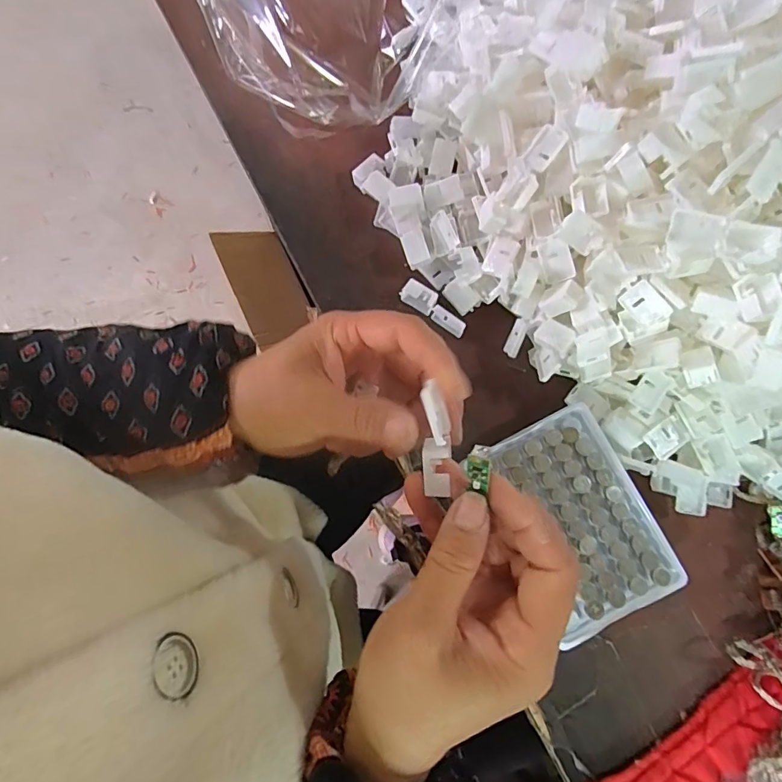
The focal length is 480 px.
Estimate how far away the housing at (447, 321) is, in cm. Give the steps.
Endpoints: (431, 310), (463, 332)
Actual size: about 3.0 cm
Size in the image = sqrt((463 - 431)^2 + (332 - 310)^2) = 39 px
Distance = focal length * actual size / size in the image = 480 * 3.0 / 39 = 36.9 cm
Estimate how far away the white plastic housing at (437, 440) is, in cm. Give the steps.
Endpoints: (432, 379), (436, 498)
Actual size: about 5.6 cm
Size in the image = sqrt((436 - 432)^2 + (498 - 379)^2) = 119 px
Distance = focal length * actual size / size in the image = 480 * 5.6 / 119 = 22.6 cm
